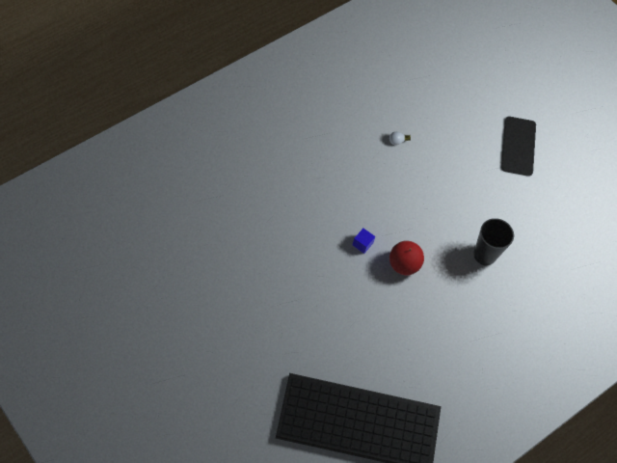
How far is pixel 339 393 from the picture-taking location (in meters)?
1.963

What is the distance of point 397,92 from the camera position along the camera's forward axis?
91.40 inches

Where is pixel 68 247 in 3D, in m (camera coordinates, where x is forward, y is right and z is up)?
(2.065, -0.486, -0.032)

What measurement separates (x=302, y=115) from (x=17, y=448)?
1087 millimetres

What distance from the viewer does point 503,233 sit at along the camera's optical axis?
2097 mm

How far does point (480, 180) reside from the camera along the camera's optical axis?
2233 millimetres

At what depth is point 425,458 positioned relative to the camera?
6.287ft

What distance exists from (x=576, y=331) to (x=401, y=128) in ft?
1.918

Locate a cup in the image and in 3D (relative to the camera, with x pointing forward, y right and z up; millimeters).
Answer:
(495,238), at (2127, 390, -15)

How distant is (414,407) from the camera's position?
1961 mm

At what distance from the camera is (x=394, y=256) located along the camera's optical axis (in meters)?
2.067

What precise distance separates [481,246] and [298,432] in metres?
0.533

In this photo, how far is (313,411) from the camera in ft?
6.358

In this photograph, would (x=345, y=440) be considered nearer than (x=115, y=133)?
Yes

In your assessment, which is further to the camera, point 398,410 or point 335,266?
point 335,266

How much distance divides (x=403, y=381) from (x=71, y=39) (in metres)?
1.669

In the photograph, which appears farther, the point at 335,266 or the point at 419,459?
the point at 335,266

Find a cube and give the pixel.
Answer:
(363, 240)

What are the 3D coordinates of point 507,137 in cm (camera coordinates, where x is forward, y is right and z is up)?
(228.3, 44.7, 21.1)
